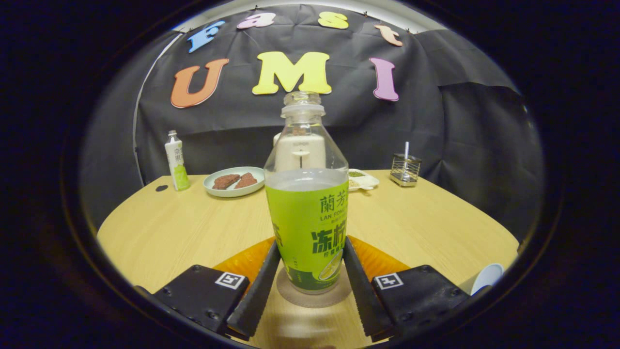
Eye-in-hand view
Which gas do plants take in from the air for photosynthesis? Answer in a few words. Carbon dioxide
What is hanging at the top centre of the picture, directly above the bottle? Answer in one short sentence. It is a big yellow letter M.
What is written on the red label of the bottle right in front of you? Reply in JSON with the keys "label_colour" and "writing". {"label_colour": "green, not red", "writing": "mostly Chinese characters"}
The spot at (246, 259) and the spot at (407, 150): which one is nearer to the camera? The spot at (246, 259).
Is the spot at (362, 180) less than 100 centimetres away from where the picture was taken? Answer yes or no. Yes.
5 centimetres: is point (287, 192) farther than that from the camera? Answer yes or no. Yes.
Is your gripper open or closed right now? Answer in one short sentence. My gripper is open, with its jaws apart on either side of a bottle.
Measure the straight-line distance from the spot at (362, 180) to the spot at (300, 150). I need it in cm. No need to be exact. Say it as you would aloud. Thirty-nine centimetres.
